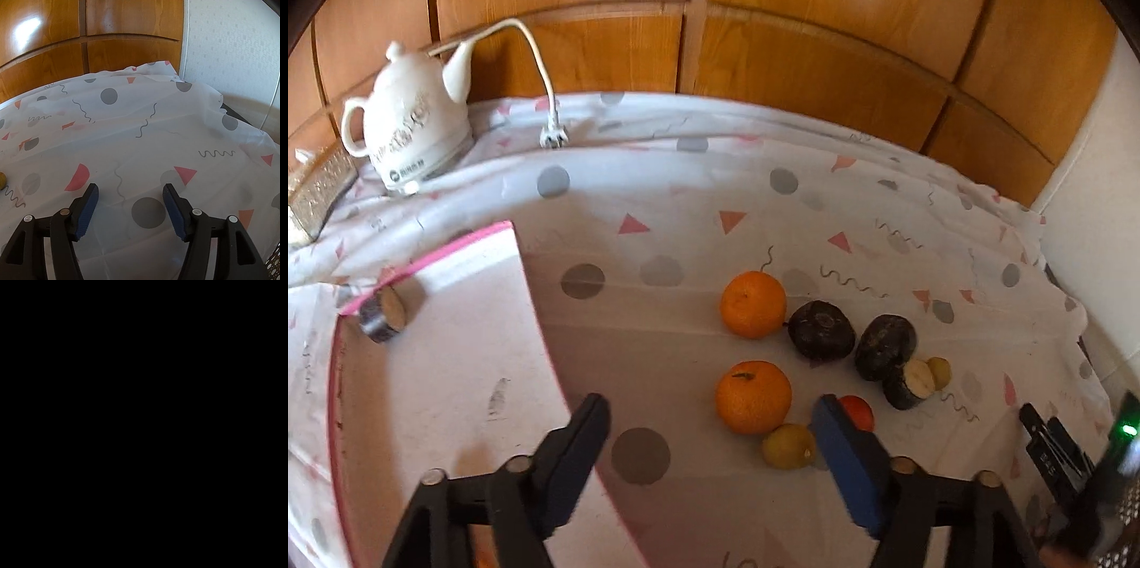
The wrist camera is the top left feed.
<question>Please tell me whether point column 154, row 139 or point column 122, row 108 is farther from the camera.</question>
<answer>The farther one is point column 122, row 108.</answer>
<question>Tell me the distance from the viewpoint to point column 46, row 197.</question>
<answer>Around 10.3 cm.</answer>
<question>Point column 180, row 55 is how far from the camera?</question>
<answer>48.3 cm.</answer>
<question>Need depth of point column 24, row 149 from the camera.</question>
<answer>Maybe 15.0 cm.</answer>
<question>At what distance from the camera does point column 119, row 71 appear?</question>
<answer>It's 39.0 cm away.</answer>
<question>Find the real distance, not the image one, between point column 122, row 108 and point column 24, row 149.</question>
<answer>Around 18.3 cm.</answer>
